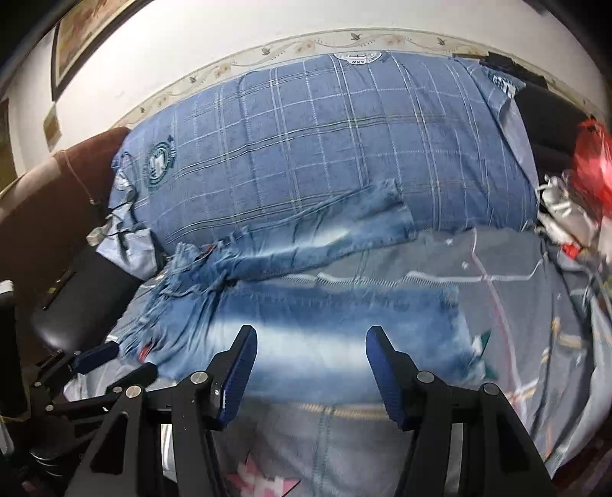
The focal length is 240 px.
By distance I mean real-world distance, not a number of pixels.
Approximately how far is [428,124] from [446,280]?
33.4cm

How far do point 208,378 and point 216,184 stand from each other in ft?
1.79

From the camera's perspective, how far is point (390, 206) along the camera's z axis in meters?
0.44

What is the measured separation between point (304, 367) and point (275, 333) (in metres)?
0.07

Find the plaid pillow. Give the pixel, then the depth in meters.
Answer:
[325,145], 0.451 meters

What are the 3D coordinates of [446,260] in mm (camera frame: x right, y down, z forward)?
(244, -18, 363)

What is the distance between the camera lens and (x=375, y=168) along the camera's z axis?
0.45 metres

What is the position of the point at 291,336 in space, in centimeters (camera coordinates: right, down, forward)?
(-2.2, 9.1, 31.9)

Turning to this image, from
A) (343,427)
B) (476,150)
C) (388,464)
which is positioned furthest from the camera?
(476,150)

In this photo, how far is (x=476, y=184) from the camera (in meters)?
0.40

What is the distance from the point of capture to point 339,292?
36.2 cm

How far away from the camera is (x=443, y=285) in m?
0.33

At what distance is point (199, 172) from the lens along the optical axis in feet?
1.70

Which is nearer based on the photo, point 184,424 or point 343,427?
point 184,424

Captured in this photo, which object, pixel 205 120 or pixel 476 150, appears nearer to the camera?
pixel 476 150

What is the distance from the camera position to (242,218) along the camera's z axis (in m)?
0.54

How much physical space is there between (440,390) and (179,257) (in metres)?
0.59

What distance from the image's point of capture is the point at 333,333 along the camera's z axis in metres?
0.31
